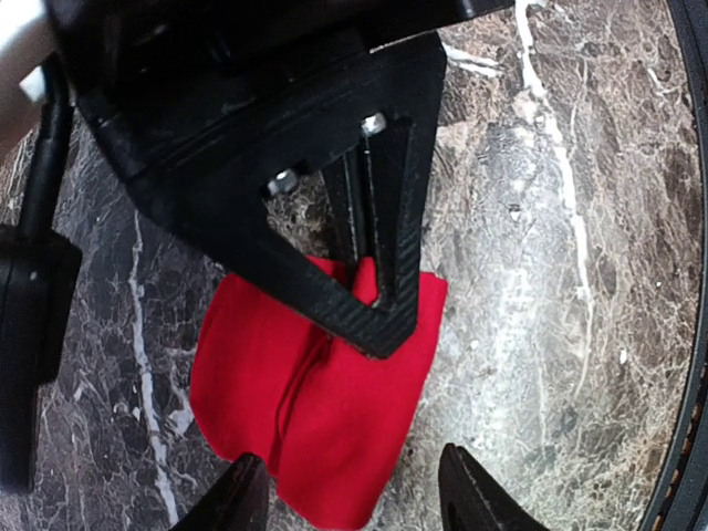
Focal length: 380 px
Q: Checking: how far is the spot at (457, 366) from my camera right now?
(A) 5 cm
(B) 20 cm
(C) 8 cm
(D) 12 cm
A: (D)
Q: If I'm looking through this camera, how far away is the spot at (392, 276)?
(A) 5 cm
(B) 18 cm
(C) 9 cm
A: (C)
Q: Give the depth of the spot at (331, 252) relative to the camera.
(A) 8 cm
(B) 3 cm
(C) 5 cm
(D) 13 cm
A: (D)
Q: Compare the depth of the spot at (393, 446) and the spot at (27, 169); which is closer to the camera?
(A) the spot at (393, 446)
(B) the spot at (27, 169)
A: (A)
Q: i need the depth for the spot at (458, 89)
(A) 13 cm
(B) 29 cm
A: (A)
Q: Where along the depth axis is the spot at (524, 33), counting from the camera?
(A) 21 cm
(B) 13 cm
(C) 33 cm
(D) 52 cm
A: (B)
